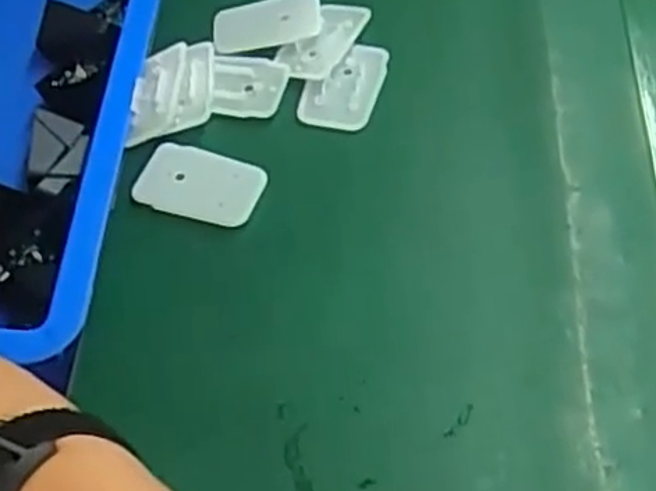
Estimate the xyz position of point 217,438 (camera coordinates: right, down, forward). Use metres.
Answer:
(-0.051, 0.090, 0.414)

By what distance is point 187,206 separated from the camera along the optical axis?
1.607 feet

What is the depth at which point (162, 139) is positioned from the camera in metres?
0.510

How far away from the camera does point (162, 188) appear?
0.492m

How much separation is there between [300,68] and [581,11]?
0.589ft

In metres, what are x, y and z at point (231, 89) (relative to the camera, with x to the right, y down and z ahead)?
(-0.057, -0.092, 0.529)

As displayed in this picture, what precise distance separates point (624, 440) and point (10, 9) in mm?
617

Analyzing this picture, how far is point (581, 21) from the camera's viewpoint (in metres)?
0.557

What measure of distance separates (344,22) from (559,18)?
5.31 inches

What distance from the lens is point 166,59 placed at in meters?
0.534

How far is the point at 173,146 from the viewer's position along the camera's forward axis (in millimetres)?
504

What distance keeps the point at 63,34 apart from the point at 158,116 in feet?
0.747

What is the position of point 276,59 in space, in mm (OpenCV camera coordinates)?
(-31, -112, 538)

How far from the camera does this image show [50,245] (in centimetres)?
60.7

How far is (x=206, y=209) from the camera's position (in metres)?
0.486

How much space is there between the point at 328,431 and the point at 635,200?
0.206 m

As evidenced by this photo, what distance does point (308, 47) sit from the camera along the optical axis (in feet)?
1.782
